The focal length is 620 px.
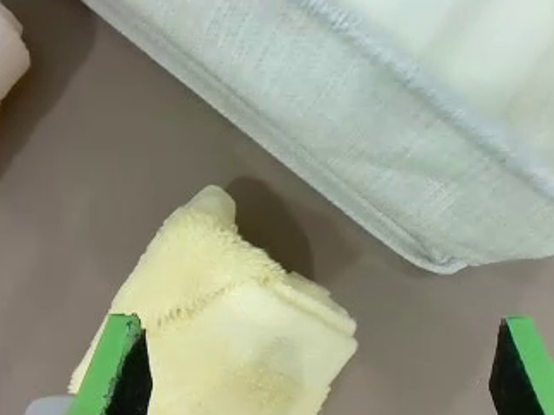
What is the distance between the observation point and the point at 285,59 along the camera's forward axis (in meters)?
0.168

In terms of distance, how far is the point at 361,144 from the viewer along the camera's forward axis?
0.186 meters

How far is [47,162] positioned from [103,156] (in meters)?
0.025

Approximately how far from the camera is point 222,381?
0.607 feet

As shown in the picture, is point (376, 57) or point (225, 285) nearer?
point (376, 57)

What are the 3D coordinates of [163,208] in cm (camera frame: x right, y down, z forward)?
(-4.6, 0.1, 25.1)

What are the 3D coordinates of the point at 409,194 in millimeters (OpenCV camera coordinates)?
(43, -4, 197)

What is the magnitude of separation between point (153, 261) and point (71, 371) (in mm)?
86

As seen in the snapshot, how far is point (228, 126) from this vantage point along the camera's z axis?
255mm

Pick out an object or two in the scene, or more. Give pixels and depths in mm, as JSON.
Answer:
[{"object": "yellow towel", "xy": [228, 369], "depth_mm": 185}]

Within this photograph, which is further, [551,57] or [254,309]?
[551,57]

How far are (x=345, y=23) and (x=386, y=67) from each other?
15 millimetres

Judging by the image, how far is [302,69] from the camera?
0.167 m

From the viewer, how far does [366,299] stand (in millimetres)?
257

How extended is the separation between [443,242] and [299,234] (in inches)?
2.43

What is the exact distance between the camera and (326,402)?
0.254 metres

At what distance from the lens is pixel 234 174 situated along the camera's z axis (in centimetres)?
25.4
